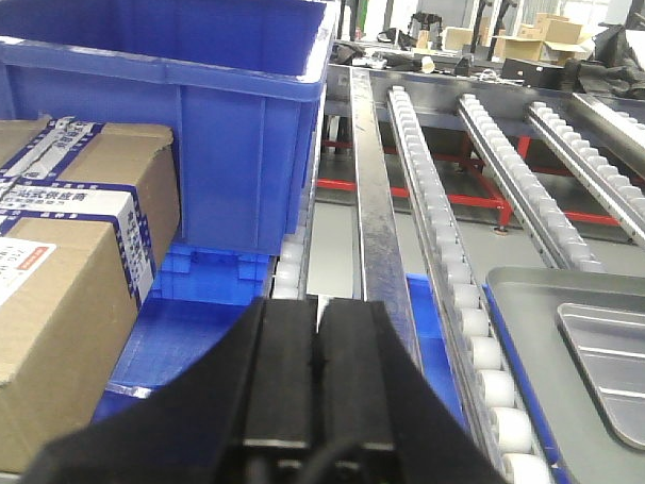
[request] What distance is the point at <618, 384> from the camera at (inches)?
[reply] ~15.3 inches
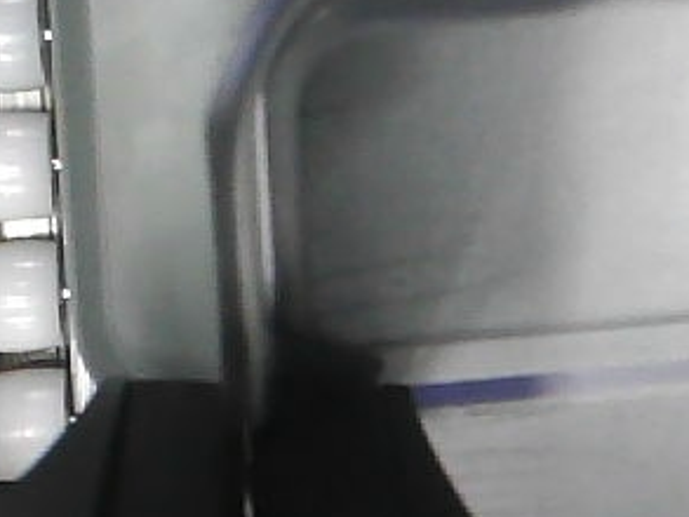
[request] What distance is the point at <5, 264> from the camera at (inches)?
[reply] ~9.9 inches
